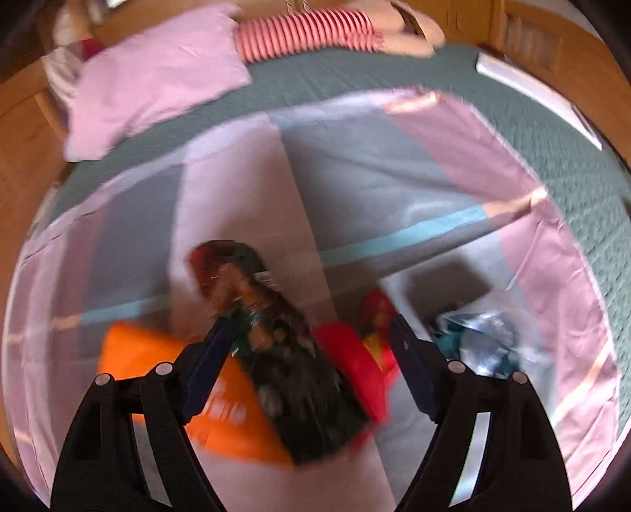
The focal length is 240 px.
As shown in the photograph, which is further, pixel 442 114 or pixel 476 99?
pixel 476 99

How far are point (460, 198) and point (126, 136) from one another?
2.103 feet

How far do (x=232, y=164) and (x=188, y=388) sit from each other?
24.1 centimetres

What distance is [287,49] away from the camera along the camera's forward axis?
19.20 inches

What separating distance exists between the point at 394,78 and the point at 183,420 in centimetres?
53.2

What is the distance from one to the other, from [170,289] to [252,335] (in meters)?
0.115

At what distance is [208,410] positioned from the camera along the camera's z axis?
0.317 ft

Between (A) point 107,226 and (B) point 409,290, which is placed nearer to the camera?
(B) point 409,290

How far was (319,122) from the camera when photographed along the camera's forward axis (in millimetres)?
271

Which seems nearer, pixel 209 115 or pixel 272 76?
pixel 209 115

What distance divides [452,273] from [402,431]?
0.381ft

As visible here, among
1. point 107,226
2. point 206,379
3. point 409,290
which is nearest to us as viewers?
point 206,379

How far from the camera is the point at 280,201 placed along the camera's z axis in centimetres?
21.0

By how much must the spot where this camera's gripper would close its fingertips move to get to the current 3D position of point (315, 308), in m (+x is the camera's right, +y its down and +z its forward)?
(0.001, -0.001, 0.031)

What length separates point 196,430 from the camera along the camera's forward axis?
0.294 feet

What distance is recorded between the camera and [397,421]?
11.6cm

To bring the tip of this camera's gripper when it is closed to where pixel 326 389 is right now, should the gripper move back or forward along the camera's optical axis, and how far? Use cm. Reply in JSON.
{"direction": "back", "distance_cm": 3.2}

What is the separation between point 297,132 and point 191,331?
9.49 inches

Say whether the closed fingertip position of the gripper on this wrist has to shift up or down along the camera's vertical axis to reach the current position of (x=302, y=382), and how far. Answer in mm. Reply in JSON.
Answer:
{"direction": "down", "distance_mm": 21}

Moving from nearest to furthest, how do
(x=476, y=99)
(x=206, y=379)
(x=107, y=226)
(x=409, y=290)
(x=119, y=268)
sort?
1. (x=206, y=379)
2. (x=409, y=290)
3. (x=119, y=268)
4. (x=107, y=226)
5. (x=476, y=99)

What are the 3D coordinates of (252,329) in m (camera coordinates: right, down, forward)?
(-0.029, 0.036, 0.112)

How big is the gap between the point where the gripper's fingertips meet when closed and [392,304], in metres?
0.057

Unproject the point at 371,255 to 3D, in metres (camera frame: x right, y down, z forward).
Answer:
(0.043, 0.000, 0.174)

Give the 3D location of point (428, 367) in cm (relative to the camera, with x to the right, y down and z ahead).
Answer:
(4.1, 3.9, 7.2)

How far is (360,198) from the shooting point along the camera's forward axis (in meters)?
0.201

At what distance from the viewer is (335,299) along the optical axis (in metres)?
0.161

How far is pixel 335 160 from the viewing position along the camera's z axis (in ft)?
0.751
